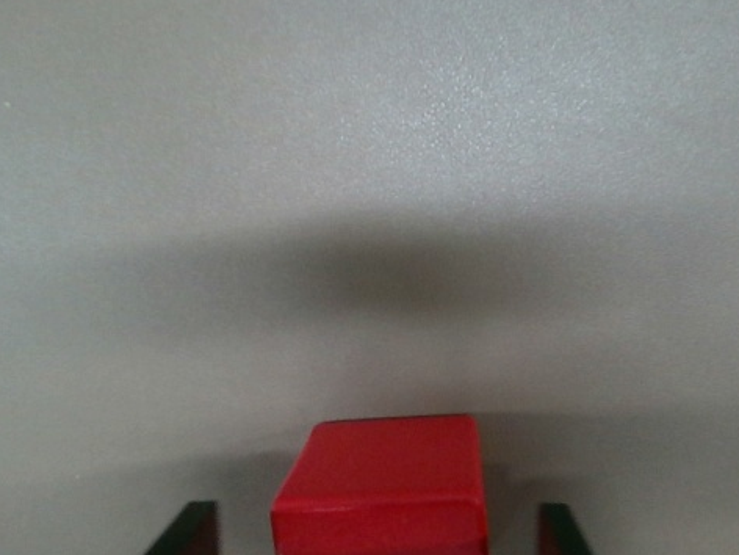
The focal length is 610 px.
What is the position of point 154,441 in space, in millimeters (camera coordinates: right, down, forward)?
(-66, 51, 192)

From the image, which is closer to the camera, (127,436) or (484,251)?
(484,251)

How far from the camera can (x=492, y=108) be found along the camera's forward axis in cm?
16.5

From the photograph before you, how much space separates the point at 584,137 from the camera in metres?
0.163

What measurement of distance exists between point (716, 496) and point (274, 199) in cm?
15.8

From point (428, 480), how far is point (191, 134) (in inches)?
4.50

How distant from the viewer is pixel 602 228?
0.166m

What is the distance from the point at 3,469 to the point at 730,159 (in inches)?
9.35

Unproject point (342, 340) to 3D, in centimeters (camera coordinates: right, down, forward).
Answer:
(-0.8, 1.9, 18.0)

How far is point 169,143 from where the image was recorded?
177 millimetres

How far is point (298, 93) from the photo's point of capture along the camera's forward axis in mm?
171

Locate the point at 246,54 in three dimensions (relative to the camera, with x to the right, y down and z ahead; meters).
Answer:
(-0.034, -0.061, 0.171)

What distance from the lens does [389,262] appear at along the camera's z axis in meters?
0.175

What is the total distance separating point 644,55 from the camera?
15.8 cm

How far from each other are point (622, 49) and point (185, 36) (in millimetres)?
119

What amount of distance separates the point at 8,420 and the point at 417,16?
0.173 meters

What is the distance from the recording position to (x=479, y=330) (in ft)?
0.572

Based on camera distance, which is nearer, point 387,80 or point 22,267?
point 387,80

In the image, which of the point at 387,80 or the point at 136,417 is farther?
the point at 136,417

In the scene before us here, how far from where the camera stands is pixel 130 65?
175 mm

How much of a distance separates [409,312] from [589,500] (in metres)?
0.080
